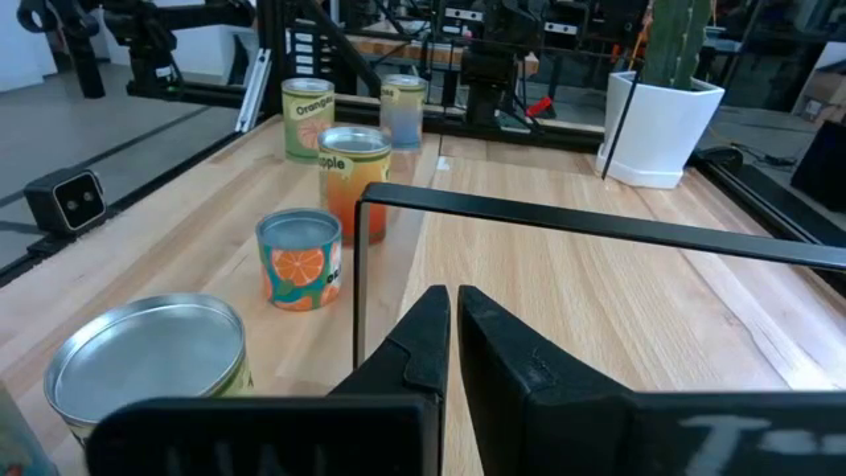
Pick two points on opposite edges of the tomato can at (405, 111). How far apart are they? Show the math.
Real size: about 6.0 cm
Endpoints: (381, 111), (422, 111)
Size in pixels = 422 - 381 = 41 px
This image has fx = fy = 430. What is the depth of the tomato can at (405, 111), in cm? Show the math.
Distance = focal length * real size / size in pixels = 430 * 6.0 / 41 = 62.9 cm
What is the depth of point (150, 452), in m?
0.04
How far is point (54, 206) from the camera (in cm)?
36.3
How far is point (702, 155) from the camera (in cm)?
66.7
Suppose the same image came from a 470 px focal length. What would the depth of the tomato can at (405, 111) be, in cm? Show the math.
Distance = focal length * real size / size in pixels = 470 * 6.0 / 41 = 68.8 cm
